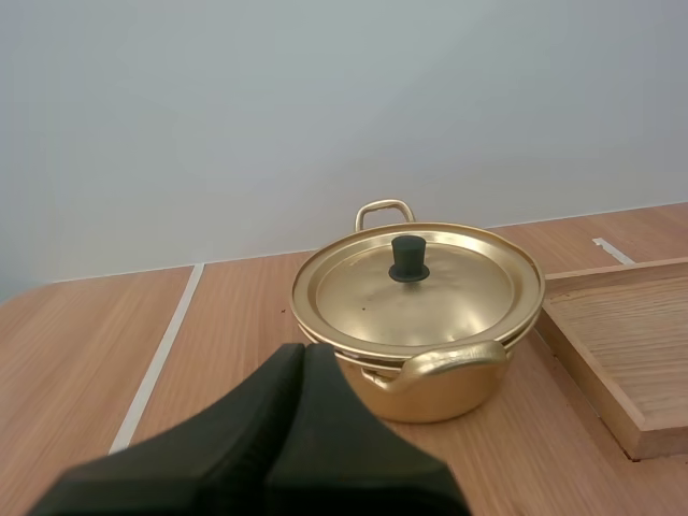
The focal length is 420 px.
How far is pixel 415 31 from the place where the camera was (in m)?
0.39

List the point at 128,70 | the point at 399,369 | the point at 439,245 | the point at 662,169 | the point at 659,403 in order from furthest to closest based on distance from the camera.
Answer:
the point at 662,169 > the point at 128,70 > the point at 439,245 > the point at 659,403 > the point at 399,369

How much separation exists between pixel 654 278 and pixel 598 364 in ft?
0.49

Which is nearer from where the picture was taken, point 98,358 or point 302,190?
point 98,358

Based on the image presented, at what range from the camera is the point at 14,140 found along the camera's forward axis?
0.41 m

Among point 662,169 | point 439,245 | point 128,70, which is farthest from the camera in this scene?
point 662,169

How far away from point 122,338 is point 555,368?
1.206ft

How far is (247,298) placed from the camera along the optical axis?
421mm

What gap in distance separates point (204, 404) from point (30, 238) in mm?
321

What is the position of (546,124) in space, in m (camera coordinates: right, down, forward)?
(0.211, -0.144, 0.449)

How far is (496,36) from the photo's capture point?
0.40 metres

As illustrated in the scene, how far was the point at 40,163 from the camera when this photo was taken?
420 millimetres

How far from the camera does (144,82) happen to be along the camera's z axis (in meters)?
0.39

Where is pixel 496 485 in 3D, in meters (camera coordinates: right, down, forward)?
(0.080, 0.127, 0.230)

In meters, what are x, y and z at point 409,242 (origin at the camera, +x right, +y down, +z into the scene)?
(0.038, -0.010, 0.276)

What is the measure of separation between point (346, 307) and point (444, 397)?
80 millimetres

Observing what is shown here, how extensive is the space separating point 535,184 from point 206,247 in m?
0.39

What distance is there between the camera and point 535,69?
1.378ft

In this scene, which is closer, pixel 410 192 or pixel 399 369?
pixel 399 369

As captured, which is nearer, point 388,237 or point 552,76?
point 388,237

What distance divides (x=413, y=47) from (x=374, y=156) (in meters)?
0.11

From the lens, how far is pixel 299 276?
303mm

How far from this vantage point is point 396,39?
1.294ft
